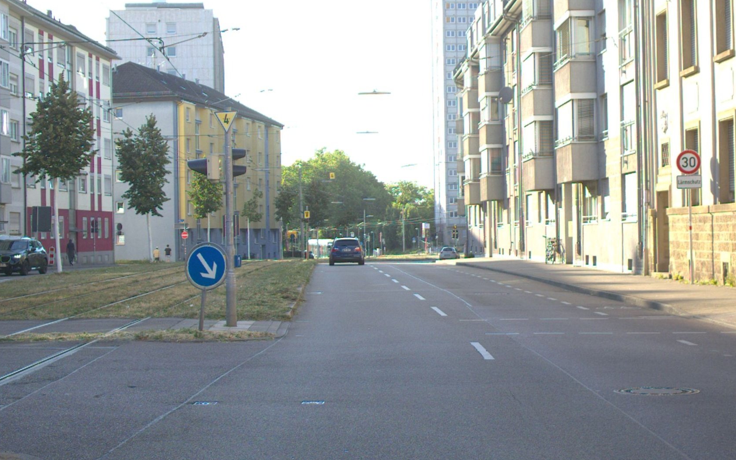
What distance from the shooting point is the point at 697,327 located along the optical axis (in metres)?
24.0

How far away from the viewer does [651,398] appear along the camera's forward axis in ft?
43.8

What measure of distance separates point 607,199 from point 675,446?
4180 cm

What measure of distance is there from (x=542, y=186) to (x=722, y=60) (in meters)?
26.3

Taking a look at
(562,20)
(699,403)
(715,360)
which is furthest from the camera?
(562,20)

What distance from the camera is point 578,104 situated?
170 ft

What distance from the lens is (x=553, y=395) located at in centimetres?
1366

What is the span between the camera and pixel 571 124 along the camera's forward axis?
59526 mm

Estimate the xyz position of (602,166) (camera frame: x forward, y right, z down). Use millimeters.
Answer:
(50281, 7834, -2114)

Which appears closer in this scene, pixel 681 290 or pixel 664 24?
pixel 681 290

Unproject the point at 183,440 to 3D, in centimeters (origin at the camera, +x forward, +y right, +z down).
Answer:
(1061, -130, 148)

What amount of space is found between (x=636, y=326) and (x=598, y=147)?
26.4 meters

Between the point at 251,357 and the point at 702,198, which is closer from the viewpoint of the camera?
the point at 251,357

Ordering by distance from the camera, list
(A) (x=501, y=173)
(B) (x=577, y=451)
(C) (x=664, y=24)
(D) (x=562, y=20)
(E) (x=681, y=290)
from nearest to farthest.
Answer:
(B) (x=577, y=451), (E) (x=681, y=290), (C) (x=664, y=24), (D) (x=562, y=20), (A) (x=501, y=173)

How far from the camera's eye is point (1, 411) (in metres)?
12.4

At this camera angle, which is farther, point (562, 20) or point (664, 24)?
point (562, 20)

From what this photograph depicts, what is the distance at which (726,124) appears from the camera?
116 feet

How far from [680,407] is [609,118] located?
38451mm

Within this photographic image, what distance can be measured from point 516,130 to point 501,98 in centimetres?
195

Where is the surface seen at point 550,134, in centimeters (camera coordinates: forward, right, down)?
(6003, 732, -379)

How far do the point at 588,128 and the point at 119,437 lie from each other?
41.0 metres

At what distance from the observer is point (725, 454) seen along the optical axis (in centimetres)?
1019

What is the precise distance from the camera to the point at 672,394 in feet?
45.0
